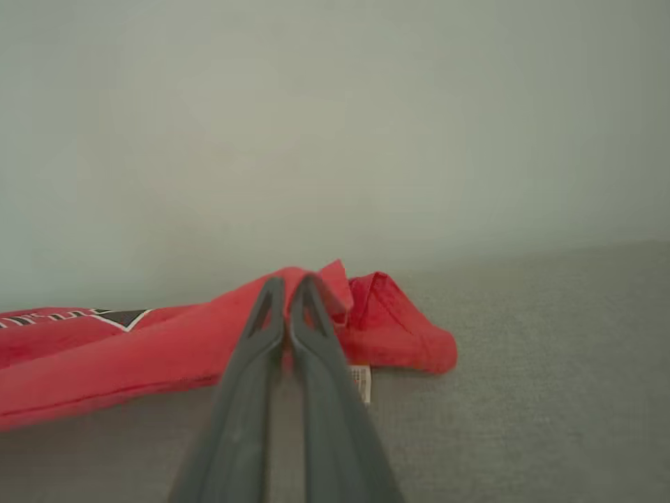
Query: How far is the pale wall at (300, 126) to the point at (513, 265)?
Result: roughly 0.247m
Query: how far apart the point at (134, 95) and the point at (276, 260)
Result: roughly 0.247m
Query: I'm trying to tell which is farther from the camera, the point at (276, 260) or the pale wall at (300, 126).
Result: the point at (276, 260)
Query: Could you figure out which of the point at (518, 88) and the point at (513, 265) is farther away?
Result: the point at (518, 88)
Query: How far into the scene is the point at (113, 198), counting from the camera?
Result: roughly 0.411m
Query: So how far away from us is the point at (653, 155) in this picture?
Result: roughly 0.379m
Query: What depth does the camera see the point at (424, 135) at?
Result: roughly 0.375m
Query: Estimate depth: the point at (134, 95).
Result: roughly 0.351m
